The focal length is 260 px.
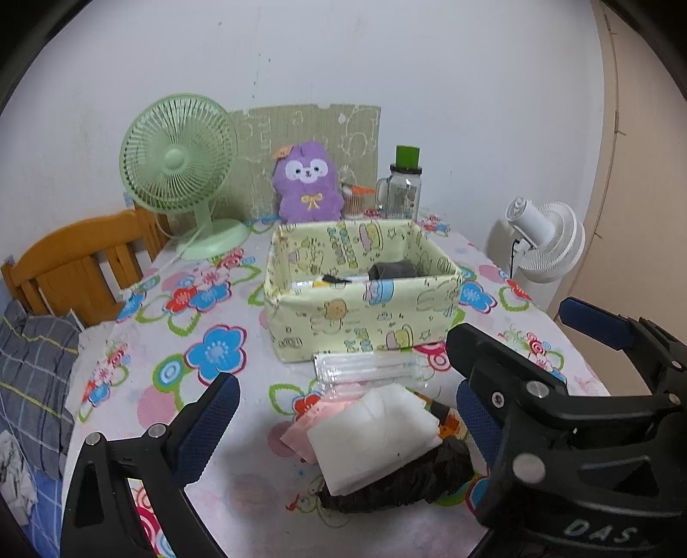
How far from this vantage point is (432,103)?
0.525m

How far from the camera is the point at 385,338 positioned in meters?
0.274

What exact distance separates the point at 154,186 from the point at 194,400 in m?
0.345

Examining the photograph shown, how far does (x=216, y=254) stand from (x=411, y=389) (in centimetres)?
43.3

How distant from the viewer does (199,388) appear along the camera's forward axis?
246mm

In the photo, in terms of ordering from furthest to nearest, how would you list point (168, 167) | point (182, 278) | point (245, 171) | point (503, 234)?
point (503, 234)
point (245, 171)
point (182, 278)
point (168, 167)

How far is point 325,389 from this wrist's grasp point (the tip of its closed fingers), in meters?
0.134

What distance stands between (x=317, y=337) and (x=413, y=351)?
0.383 feet

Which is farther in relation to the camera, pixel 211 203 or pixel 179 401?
pixel 211 203

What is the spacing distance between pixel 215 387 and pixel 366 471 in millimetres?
117

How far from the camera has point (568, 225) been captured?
55.5 cm

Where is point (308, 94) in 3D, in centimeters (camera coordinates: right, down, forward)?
(-8.8, -47.4, 46.7)

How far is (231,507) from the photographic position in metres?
0.153

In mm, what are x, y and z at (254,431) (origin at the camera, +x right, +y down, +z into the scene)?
(-86, 123, 214)

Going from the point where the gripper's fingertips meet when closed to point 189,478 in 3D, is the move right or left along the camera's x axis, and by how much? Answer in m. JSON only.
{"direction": "left", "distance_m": 0.050}

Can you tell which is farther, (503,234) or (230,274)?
(503,234)

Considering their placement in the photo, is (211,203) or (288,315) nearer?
(288,315)

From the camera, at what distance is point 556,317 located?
1.083 metres

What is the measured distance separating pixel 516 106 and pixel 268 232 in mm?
859

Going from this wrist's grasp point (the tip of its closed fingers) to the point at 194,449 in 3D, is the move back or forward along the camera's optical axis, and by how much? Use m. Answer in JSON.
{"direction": "back", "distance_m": 0.064}

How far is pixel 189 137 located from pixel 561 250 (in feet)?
2.998

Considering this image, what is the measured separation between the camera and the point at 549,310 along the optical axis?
1122 millimetres

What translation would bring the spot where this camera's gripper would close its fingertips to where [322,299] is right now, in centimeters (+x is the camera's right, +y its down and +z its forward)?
(-2.0, -3.5, 9.2)

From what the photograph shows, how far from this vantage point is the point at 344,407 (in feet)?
0.755

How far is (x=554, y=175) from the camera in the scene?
712 millimetres

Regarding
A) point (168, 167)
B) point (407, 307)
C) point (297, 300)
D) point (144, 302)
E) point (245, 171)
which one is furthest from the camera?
point (245, 171)

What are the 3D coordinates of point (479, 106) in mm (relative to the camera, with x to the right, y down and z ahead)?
(384, -560, 538)
